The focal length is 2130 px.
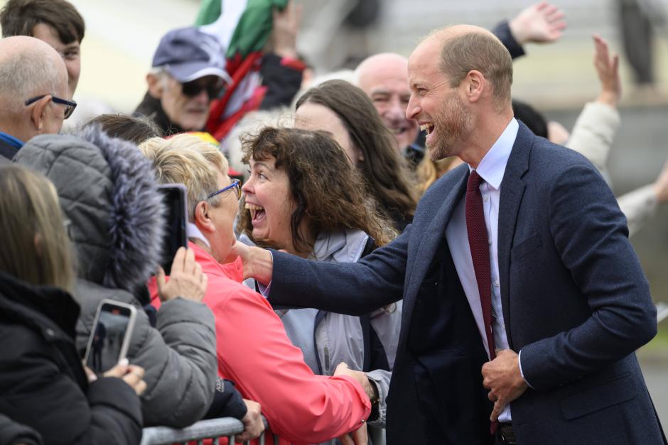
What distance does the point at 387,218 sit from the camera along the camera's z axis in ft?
31.5

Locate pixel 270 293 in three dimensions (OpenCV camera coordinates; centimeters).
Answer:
(-25, 27, 821)

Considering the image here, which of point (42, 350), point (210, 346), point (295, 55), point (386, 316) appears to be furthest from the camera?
point (295, 55)

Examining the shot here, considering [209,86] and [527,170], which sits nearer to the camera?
[527,170]

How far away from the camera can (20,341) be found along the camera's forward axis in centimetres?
476

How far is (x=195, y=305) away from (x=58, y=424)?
113 centimetres

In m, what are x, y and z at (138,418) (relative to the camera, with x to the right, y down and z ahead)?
(-0.46, 0.47, 5.05)

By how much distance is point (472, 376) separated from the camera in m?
7.92

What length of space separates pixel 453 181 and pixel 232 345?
2098 mm

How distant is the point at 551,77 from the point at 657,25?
16.9ft

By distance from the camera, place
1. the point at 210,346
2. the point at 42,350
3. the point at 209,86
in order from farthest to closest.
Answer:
the point at 209,86 → the point at 210,346 → the point at 42,350

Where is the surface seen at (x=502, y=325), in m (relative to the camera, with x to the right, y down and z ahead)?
(0.60, 0.37, 7.64)

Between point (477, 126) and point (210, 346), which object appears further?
point (477, 126)

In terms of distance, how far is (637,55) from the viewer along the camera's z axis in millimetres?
34125

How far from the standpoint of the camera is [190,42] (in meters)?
11.8

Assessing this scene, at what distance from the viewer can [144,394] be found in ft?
17.8

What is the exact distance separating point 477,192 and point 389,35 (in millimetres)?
28608

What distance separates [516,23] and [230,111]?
110 inches

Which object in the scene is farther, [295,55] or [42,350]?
[295,55]

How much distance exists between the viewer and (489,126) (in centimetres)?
788

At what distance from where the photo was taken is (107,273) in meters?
5.58

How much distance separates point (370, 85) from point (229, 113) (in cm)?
128

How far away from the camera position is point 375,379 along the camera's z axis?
8.05 meters
